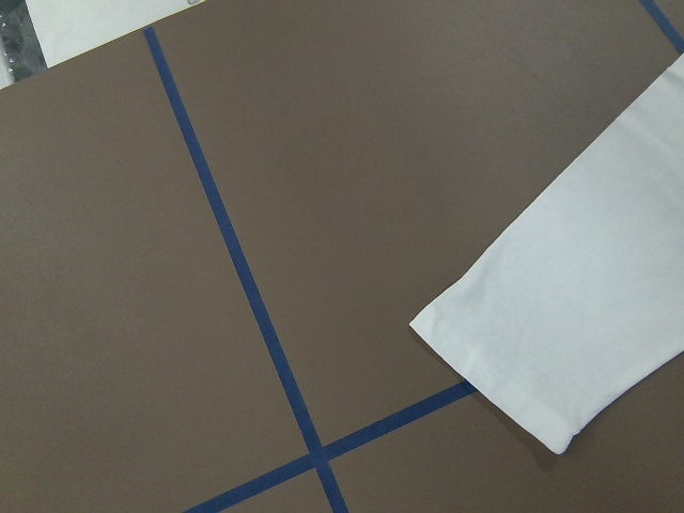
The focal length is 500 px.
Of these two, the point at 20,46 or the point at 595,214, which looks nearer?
the point at 595,214

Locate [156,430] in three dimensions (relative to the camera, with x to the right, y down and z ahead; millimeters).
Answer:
(-134, 123, 359)

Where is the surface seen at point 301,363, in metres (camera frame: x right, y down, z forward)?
(-0.030, 0.076, 0.363)

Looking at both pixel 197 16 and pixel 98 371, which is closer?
pixel 98 371

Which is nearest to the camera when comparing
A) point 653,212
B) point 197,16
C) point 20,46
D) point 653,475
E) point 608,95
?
point 653,475

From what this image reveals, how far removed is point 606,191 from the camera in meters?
0.38

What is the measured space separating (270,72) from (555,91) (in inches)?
9.33

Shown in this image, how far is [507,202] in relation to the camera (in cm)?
38.3

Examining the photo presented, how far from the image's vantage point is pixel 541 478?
1.090 ft

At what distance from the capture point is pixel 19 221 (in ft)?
1.34

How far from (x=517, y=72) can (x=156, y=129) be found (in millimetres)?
306

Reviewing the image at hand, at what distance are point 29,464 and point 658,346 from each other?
45.8 centimetres

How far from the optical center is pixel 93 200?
410 mm

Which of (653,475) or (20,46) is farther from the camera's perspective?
(20,46)

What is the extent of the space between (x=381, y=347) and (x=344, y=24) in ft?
0.92

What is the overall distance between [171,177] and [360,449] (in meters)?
0.26

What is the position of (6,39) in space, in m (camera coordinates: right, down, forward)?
(-0.394, -0.259, 0.579)

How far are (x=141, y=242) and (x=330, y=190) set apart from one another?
0.16 meters

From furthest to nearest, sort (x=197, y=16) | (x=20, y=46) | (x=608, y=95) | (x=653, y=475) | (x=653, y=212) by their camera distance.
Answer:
1. (x=20, y=46)
2. (x=197, y=16)
3. (x=608, y=95)
4. (x=653, y=212)
5. (x=653, y=475)

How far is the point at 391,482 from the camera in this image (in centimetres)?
33.8

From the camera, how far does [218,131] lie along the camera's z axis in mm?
418

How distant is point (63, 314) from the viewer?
38.6 cm

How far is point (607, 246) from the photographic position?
36.8 cm
